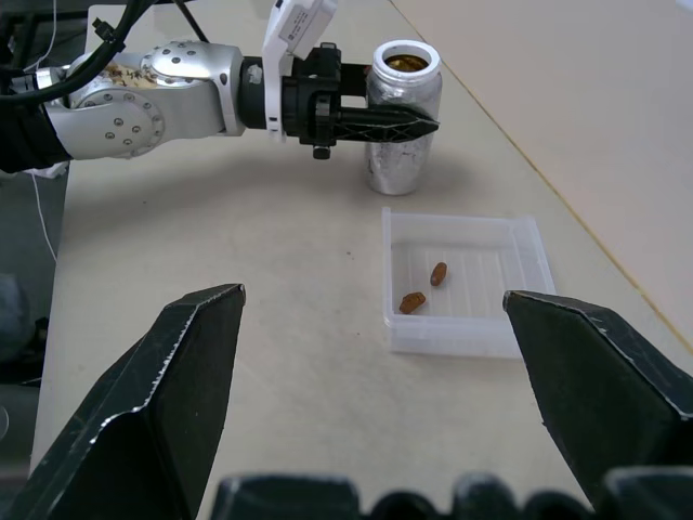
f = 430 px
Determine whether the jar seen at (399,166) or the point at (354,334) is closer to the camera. the point at (354,334)
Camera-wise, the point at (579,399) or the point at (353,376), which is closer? the point at (579,399)
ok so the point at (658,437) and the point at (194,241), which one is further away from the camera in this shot the point at (194,241)
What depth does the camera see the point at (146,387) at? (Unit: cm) 6.0 centimetres
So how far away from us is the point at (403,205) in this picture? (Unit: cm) 35.0 centimetres
